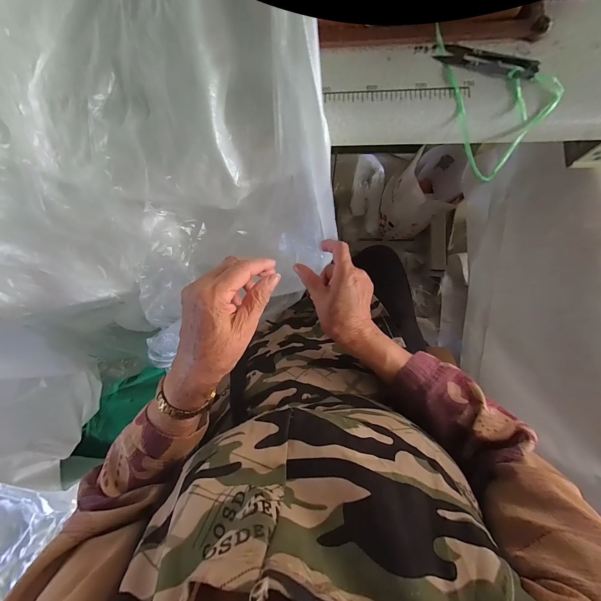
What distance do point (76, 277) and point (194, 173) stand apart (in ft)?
0.705

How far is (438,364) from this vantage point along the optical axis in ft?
1.173

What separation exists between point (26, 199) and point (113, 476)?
12.59 inches

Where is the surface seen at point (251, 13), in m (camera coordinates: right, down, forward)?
(-0.050, -0.293, 0.295)

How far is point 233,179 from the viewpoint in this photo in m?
0.351

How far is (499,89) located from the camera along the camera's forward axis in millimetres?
306

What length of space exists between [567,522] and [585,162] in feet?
1.745

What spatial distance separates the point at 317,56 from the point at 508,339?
1.738 feet

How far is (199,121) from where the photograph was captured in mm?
318

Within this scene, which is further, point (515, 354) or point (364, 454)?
point (515, 354)

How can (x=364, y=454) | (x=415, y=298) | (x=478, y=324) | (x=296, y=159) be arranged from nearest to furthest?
(x=364, y=454), (x=296, y=159), (x=478, y=324), (x=415, y=298)

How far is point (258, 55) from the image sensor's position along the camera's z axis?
313 mm

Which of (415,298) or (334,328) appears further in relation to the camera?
(415,298)

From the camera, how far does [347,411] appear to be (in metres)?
0.285

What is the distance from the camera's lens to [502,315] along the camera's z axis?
0.538m

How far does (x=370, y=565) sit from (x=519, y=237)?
0.614 m

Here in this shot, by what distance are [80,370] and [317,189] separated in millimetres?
608

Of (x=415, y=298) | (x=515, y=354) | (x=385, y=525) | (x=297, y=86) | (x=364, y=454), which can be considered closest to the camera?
(x=385, y=525)

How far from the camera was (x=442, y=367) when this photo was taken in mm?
350

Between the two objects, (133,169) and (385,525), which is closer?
(385,525)

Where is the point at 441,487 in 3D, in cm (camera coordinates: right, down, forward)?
(9.8, 13.0, 20.2)

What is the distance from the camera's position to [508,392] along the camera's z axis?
19.64 inches

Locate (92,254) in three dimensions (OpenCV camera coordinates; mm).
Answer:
(-284, -62, 395)
